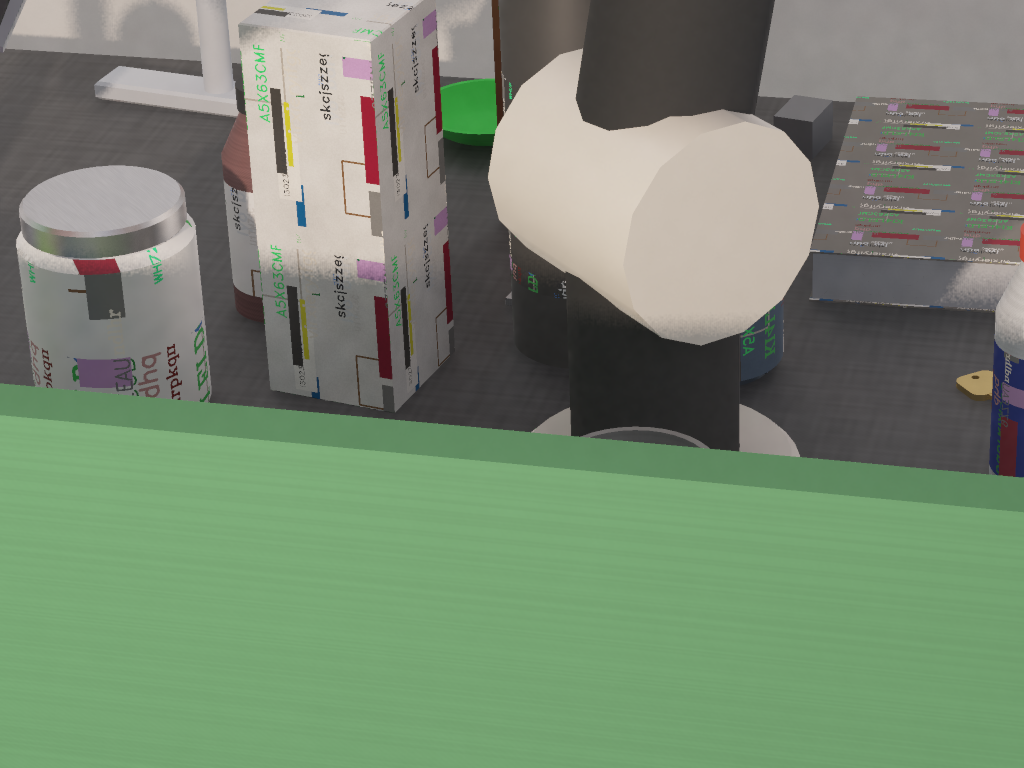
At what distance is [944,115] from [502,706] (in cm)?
83.8

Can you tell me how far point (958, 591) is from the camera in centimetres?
88.8

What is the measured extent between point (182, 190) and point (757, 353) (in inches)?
11.63

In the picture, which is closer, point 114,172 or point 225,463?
point 225,463

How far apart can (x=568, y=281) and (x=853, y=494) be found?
1.463 ft

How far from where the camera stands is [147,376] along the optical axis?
1.45 metres

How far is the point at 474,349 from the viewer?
1.54 metres

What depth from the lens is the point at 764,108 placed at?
180.2 centimetres

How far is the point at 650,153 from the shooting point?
1239mm

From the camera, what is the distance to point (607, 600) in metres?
0.92

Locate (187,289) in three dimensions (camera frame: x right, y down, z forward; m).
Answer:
(-0.158, -0.046, 1.449)

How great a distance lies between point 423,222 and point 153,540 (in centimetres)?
54.2

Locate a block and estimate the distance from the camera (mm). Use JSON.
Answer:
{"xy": [807, 123], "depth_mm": 1724}

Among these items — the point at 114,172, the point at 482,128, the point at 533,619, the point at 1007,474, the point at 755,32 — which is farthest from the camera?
the point at 482,128

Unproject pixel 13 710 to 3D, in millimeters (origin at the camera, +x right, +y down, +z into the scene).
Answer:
(-168, 110, 1004)

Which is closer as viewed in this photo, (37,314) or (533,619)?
(533,619)

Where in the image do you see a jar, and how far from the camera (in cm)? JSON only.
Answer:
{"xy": [113, 285], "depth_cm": 142.0}

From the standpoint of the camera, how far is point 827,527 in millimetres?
889

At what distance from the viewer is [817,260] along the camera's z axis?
1.56 meters
